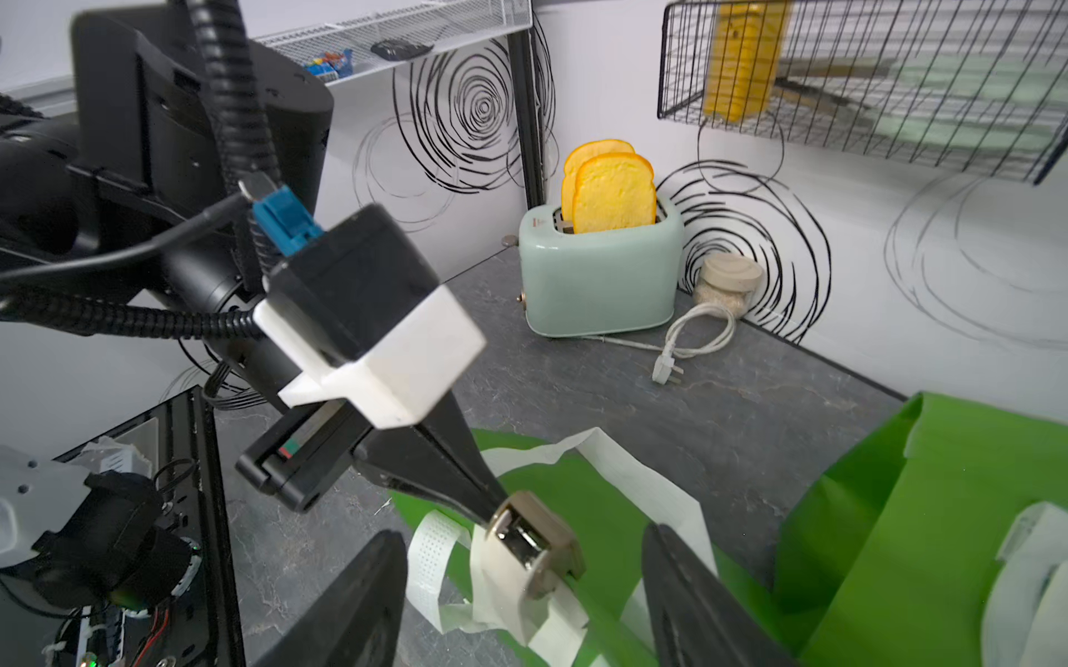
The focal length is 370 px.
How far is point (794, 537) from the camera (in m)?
0.32
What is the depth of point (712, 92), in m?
0.34
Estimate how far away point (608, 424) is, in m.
0.48
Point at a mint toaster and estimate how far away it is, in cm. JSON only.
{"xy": [598, 279], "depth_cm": 51.0}
